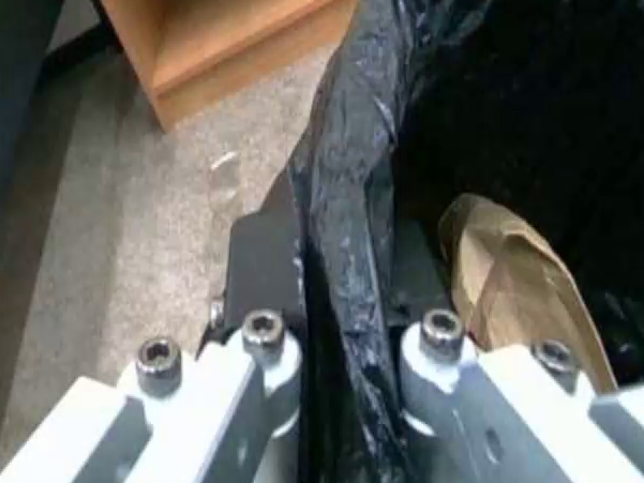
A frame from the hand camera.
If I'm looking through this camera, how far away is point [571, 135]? 20.8 cm
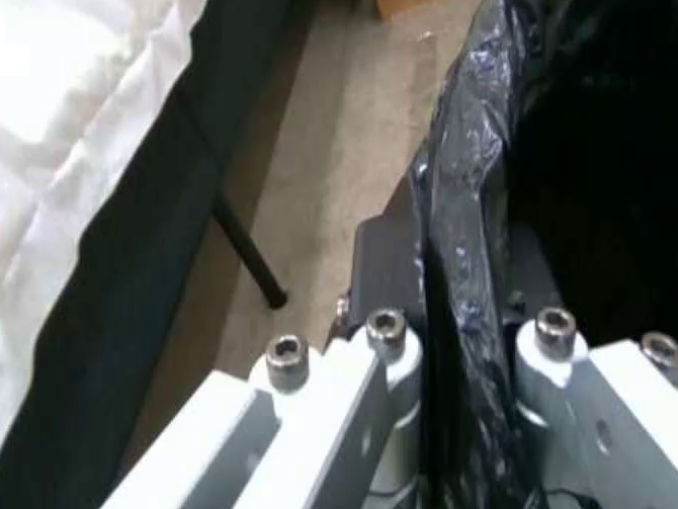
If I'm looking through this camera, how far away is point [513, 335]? 9.1 cm
